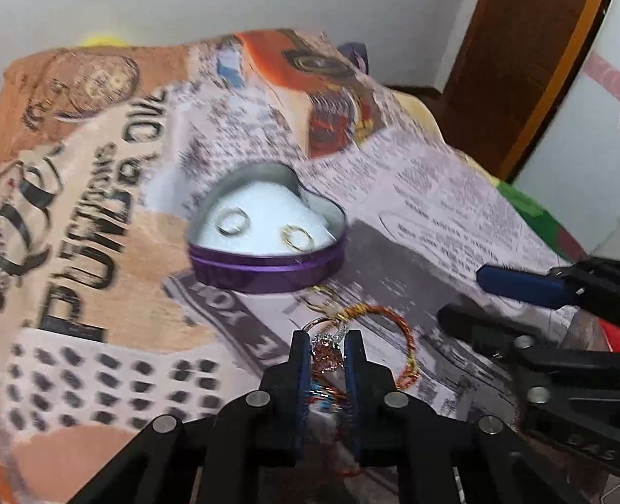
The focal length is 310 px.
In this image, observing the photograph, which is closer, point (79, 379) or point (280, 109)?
point (79, 379)

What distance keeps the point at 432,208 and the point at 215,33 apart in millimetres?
1321

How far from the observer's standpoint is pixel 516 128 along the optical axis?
1414mm

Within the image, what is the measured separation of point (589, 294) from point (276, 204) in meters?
0.206

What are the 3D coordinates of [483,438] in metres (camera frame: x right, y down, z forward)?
(0.042, 0.046, 0.056)

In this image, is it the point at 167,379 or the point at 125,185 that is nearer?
the point at 167,379

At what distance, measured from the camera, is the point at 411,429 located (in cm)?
6.3

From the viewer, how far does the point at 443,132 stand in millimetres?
1654

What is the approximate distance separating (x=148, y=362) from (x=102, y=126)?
24.9cm

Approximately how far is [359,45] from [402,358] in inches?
57.62

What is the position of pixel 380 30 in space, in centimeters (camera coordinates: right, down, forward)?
(37.5, -126.1, 136.9)

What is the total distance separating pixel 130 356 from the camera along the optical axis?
0.130 m

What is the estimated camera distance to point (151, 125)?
10.16 inches

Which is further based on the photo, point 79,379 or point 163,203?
point 163,203

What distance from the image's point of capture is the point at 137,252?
180 mm

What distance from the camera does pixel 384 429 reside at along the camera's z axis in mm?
67

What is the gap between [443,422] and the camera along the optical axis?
67 millimetres

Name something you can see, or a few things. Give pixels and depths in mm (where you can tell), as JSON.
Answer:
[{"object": "printed cloth", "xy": [428, 201], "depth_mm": 258}, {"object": "wire bangle", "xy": [398, 336]}, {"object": "purple heart tin", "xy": [268, 271], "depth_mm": 175}, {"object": "stone-set ring", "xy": [326, 352]}]
